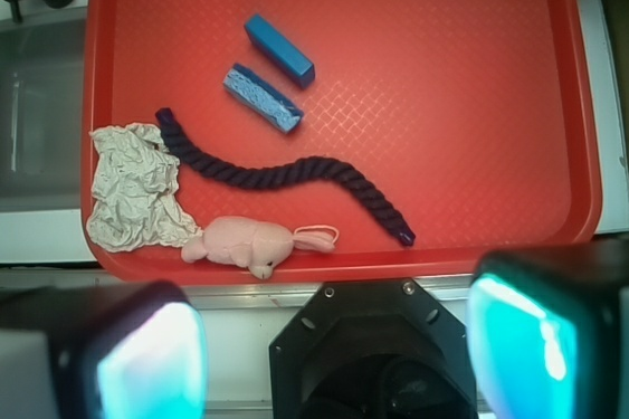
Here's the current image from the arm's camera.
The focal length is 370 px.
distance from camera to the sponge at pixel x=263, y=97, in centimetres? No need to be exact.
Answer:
28 cm
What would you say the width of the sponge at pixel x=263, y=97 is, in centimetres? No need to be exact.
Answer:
2 cm
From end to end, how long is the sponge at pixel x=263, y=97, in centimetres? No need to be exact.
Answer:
7 cm
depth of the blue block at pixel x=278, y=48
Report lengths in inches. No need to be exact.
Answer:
11 in
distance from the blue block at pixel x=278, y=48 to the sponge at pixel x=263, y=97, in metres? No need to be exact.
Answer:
0.04 m
